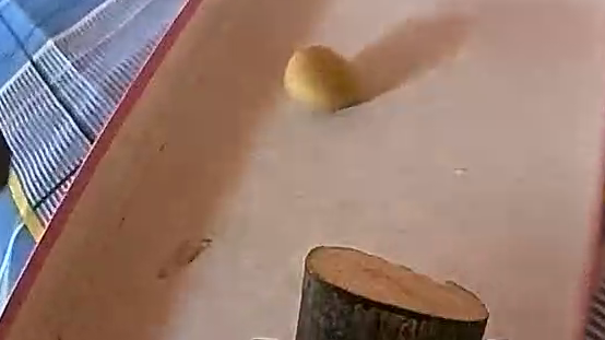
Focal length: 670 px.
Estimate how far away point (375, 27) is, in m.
0.29
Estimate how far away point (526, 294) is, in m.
0.19
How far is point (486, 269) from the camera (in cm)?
20.3
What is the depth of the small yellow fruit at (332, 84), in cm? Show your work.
Actual size: about 3.1 cm
Endpoints: (287, 62), (359, 98)
Size in the image = sqrt((359 - 287)^2 + (98 - 62)^2) = 80 px
Depth = focal length * actual size / size in the image = 670 * 3.1 / 80 = 26.0 cm
